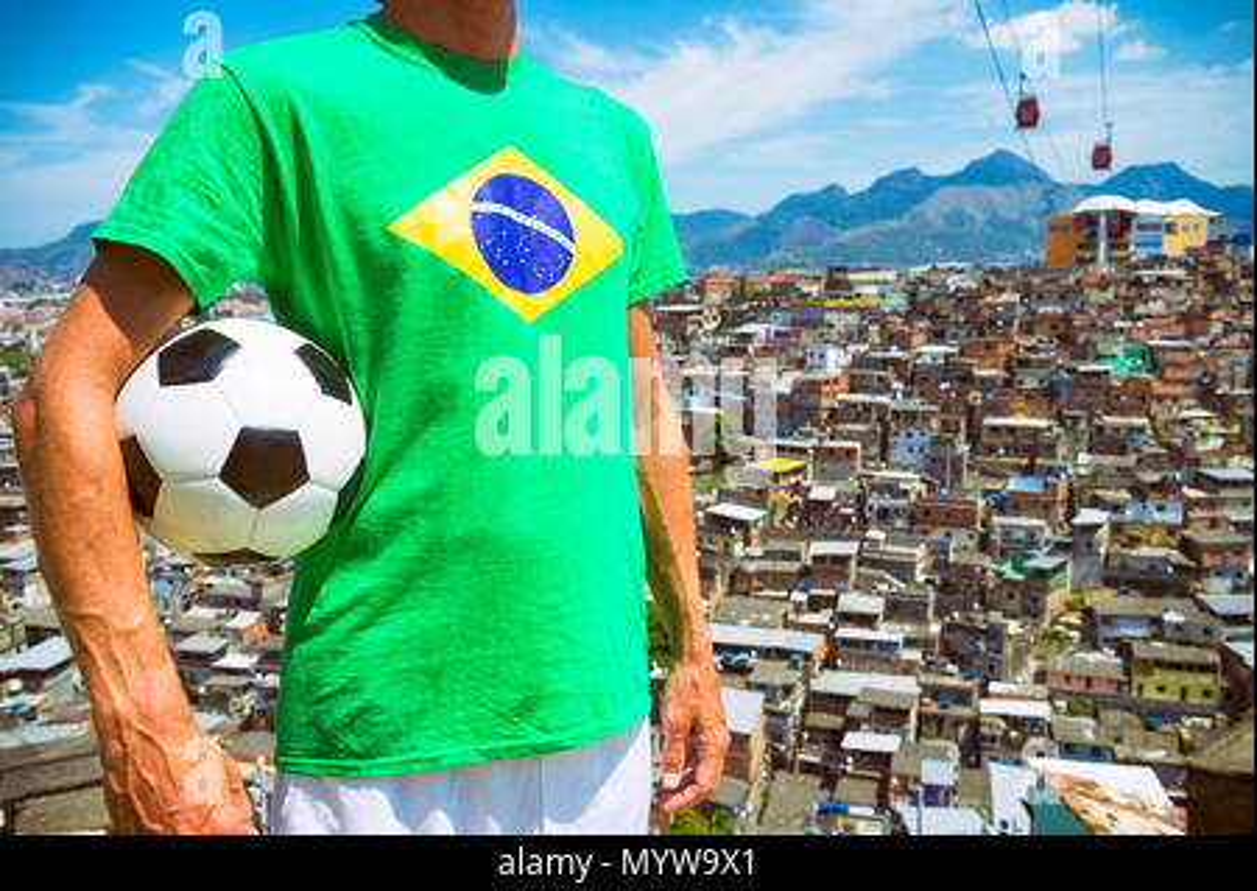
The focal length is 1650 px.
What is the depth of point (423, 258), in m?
1.419
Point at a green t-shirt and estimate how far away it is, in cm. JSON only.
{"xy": [442, 375], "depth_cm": 142.9}
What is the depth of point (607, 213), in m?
1.600
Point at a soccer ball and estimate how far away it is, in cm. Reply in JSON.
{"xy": [238, 442], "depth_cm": 142.7}
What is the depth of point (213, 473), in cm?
140.0
